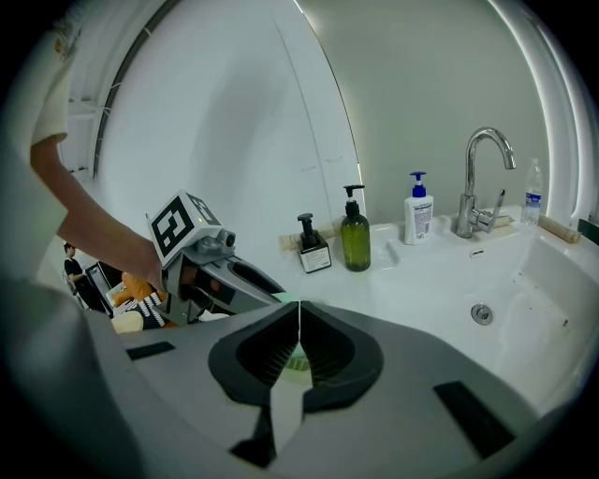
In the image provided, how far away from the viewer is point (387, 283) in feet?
0.822

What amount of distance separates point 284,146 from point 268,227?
25.0 cm

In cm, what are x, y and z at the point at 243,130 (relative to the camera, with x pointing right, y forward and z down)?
(-17.0, 34.8, -31.9)

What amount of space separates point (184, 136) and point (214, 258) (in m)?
0.604

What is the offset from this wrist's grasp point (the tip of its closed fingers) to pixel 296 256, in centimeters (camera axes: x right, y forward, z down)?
(-0.6, 30.1, 0.4)

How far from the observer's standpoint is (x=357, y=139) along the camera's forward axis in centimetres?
32.9

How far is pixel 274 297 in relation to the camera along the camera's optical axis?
15.1 cm

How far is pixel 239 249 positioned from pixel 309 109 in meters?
0.512

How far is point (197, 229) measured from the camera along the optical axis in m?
0.122

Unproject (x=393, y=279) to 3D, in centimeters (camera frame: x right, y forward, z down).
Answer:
(18.9, 25.3, 8.6)

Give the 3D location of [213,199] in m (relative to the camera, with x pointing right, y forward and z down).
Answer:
(-0.320, 0.465, -0.138)

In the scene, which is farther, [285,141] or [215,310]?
[285,141]

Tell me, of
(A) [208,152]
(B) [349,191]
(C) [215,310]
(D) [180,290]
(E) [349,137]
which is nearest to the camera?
(D) [180,290]

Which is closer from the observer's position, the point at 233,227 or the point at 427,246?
the point at 427,246

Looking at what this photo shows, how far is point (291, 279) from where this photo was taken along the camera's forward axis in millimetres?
333

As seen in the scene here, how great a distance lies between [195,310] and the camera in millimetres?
131

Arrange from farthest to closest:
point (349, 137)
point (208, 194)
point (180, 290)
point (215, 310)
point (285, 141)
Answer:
point (208, 194) → point (285, 141) → point (349, 137) → point (215, 310) → point (180, 290)

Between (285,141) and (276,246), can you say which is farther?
(276,246)

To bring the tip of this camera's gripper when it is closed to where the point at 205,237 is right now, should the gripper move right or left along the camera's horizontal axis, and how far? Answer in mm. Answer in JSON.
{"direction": "left", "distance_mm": 104}

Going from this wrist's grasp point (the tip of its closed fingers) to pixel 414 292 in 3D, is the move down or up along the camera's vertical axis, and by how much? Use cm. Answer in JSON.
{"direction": "down", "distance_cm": 4.9}

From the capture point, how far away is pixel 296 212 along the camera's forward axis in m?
0.412

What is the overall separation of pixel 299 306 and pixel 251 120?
478 mm

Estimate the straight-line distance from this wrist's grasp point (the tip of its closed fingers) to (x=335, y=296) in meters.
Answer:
0.187

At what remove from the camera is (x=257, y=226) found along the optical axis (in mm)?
462

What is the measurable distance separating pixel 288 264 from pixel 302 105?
0.430 metres

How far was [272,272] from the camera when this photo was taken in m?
0.525

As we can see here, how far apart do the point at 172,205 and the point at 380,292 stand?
343 mm
